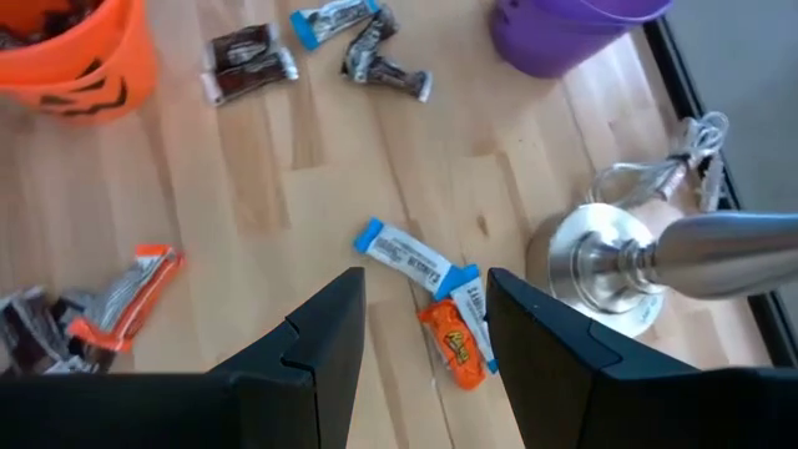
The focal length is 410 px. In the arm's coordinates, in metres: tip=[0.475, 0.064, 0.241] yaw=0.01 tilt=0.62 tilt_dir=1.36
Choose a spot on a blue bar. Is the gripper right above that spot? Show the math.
Blue bar: pixel (402, 253)
Going straight down, the gripper lands at: (365, 314)
Error right in the picture: about 0.029 m
Error up in the picture: about 0.050 m
Picture right, in the arm's axes = (cos(yaw), sin(yaw)) = (cos(0.01), sin(0.01)) = (1.000, 0.010)
Picture up, in the arm's axes = (-sin(yaw), cos(yaw)) = (-0.010, 1.000)
Move = error right * picture right + error up * picture up = 0.029 * (1.000, 0.010) + 0.050 * (-0.010, 1.000) = (0.029, 0.050) m
New position = tip + move = (0.475, 0.064) + (0.029, 0.050) = (0.504, 0.114) m
Distance to move = sqrt(0.029^2 + 0.050^2) = 0.058 m
Lined up (within 0.02 m)? 0.058 >= 0.02, so no
